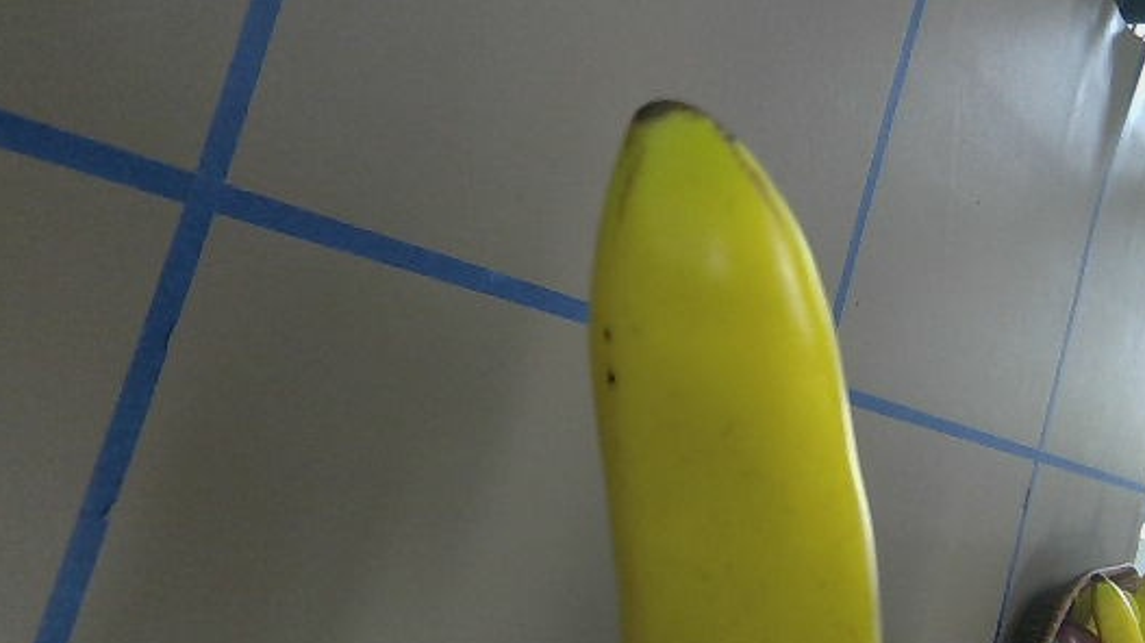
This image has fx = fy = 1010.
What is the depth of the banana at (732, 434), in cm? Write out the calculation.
Physical size ~ 3.6 cm
Edge pixels: (600, 445), (851, 425)
Size in the image = sqrt((851 - 600)**2 + (445 - 425)**2) = 252 px
Depth = focal length * physical size / size in the image = 1010 * 3.6 / 252 = 14.4 cm
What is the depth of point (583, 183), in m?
0.444
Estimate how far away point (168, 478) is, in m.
0.326
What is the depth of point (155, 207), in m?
0.311
